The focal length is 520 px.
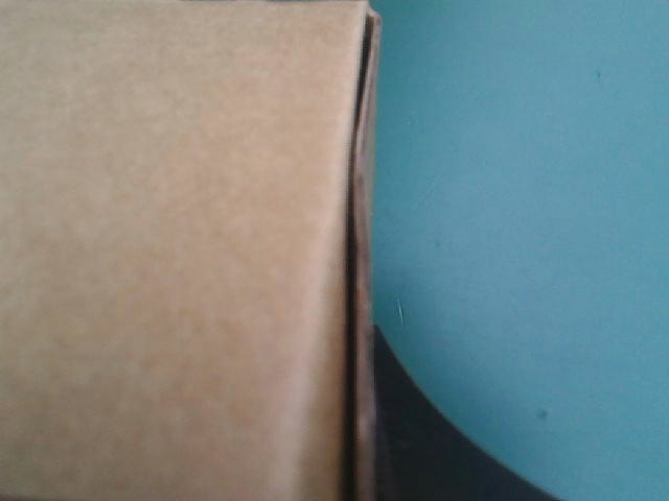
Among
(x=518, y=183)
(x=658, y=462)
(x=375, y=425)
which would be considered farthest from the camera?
(x=518, y=183)

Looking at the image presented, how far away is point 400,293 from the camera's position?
251 mm

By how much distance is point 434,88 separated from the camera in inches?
11.03

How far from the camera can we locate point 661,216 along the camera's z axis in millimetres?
239

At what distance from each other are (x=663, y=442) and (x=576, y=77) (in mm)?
173

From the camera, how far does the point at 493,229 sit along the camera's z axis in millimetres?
252

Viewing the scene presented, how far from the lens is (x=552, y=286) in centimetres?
23.9

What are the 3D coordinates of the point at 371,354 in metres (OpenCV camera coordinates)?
(0.008, 0.025, 0.102)

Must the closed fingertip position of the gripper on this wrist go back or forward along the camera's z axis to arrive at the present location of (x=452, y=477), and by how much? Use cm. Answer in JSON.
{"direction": "back", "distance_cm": 5.8}

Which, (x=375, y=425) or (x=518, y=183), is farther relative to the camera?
(x=518, y=183)

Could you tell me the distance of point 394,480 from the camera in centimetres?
6.3

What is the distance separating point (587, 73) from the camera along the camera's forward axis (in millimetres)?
265

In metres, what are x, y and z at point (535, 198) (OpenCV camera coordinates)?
(0.098, -0.013, 0.252)

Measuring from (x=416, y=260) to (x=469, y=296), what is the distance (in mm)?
30

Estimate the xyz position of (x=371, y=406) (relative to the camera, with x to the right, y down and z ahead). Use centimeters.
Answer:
(0.6, 3.0, 8.5)

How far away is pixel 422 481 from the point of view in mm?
63

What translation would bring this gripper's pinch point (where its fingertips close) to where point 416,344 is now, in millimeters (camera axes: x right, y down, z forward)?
(38, 24, 120)

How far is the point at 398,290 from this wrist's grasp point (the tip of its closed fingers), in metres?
0.13

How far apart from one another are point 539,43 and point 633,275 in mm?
129

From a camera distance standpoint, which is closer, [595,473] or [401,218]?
[595,473]

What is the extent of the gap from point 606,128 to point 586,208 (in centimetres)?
4.3

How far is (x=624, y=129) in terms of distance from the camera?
25.3 centimetres

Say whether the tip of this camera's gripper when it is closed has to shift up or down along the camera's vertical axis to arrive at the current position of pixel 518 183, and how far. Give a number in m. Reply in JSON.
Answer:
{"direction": "up", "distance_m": 0.054}

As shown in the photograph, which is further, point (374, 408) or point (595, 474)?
point (595, 474)

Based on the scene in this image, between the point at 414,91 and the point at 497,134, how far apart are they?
0.05m

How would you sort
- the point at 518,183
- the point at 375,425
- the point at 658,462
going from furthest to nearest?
the point at 518,183 > the point at 658,462 > the point at 375,425

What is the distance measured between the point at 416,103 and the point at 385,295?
10.6cm
